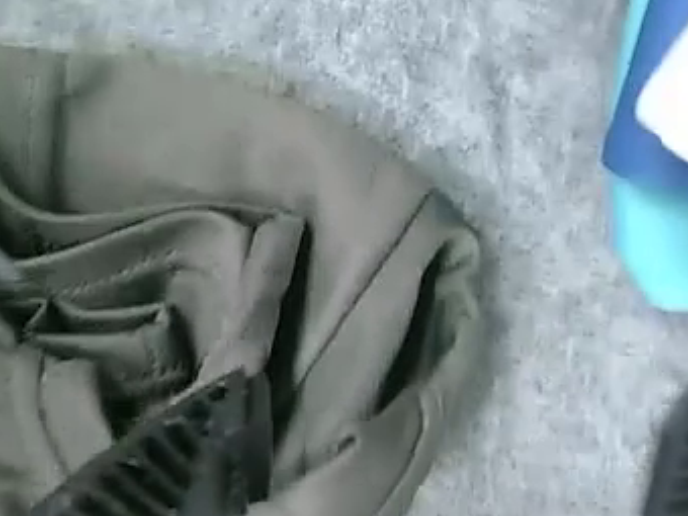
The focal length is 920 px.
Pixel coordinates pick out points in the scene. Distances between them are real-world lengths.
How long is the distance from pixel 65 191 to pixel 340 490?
0.094 meters

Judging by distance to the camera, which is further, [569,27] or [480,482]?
[480,482]

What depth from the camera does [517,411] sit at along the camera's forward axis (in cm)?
22.6

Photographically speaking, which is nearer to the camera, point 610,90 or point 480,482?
point 610,90

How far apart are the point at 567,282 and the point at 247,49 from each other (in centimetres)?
9.0

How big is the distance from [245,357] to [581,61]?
96mm

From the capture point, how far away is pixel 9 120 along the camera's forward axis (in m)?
0.204

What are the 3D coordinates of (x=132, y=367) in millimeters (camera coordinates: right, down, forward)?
(-49, 25, 210)

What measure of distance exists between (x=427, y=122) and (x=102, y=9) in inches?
2.95

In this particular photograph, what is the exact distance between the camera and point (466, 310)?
208 mm

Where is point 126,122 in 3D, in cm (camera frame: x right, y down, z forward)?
(-4.9, -3.0, 20.6)

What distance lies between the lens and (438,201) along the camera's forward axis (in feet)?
0.658

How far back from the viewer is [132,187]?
0.686 ft

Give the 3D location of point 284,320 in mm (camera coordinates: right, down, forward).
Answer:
(-13, 14, 202)

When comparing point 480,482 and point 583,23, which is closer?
point 583,23

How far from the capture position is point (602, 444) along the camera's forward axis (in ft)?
0.748

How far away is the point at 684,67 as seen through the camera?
0.457 ft

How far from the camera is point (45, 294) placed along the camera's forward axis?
21.4 centimetres

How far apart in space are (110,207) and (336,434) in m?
0.074

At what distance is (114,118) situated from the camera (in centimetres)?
20.5

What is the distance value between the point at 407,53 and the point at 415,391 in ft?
0.243
